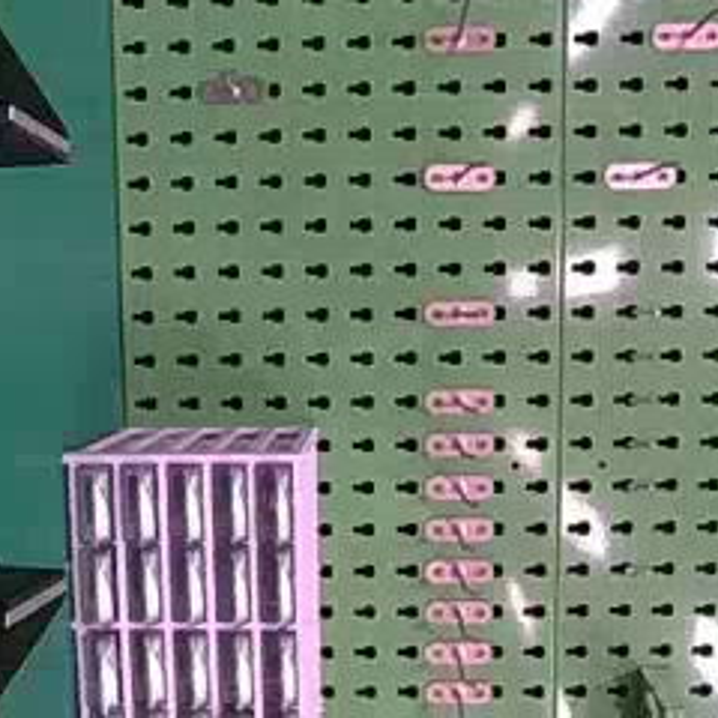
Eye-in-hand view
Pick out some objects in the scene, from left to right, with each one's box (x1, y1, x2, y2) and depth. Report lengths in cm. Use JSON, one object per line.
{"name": "pink drawer organizer", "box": [63, 428, 323, 718], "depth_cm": 59.0}
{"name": "pink pegboard hook", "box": [422, 162, 500, 194], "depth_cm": 71.1}
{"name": "pink pegboard hook", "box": [425, 389, 497, 416], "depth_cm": 73.7}
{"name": "pink pegboard hook", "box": [425, 476, 494, 506], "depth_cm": 74.2}
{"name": "pink pegboard hook", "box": [425, 601, 494, 625], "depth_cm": 75.4}
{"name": "pink pegboard hook", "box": [425, 518, 494, 544], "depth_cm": 74.9}
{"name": "pink pegboard hook", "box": [425, 24, 500, 54], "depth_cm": 70.1}
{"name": "pink pegboard hook", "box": [425, 640, 494, 667], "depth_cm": 75.8}
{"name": "pink pegboard hook", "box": [425, 434, 497, 461], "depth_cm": 73.7}
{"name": "pink pegboard hook", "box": [425, 299, 497, 329], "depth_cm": 72.6}
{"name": "pink pegboard hook", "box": [425, 559, 494, 586], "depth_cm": 76.0}
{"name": "pink pegboard hook", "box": [604, 162, 682, 191], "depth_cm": 71.1}

